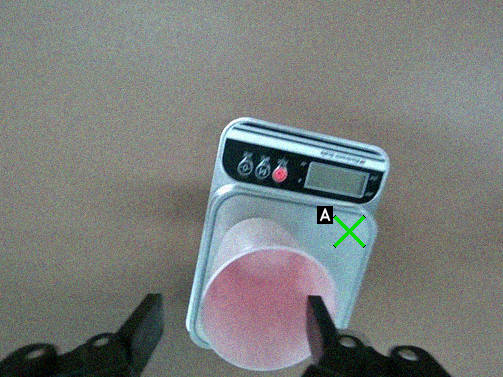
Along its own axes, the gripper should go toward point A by 91 mm to the right and 20 mm up.
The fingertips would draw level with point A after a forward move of 97 mm.
